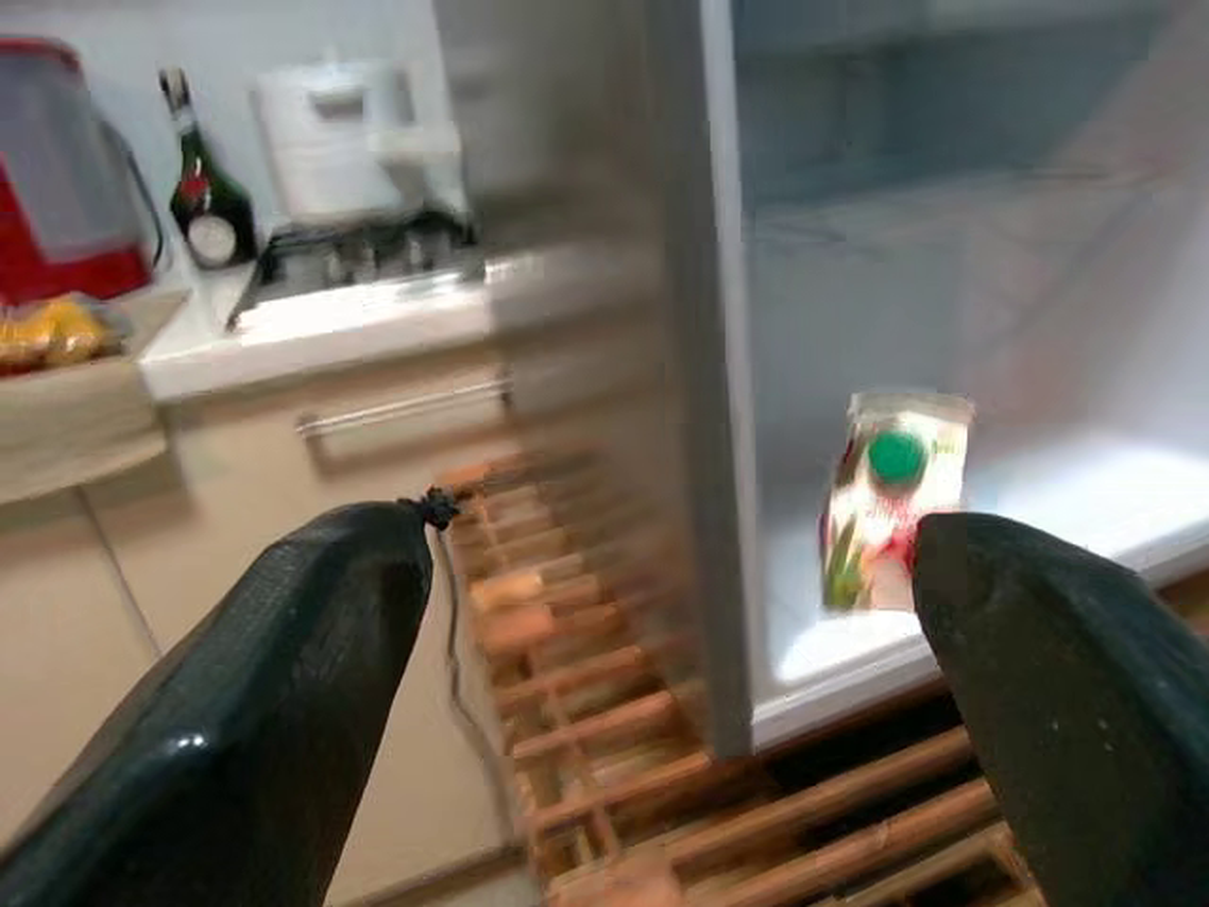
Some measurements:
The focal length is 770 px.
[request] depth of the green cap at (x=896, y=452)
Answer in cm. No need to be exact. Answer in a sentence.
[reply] Relative to the camera, the green cap at (x=896, y=452) sits at a depth of 39 centimetres.
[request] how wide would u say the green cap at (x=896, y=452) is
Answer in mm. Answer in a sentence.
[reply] Side to side, the width of the green cap at (x=896, y=452) is about 28 millimetres.
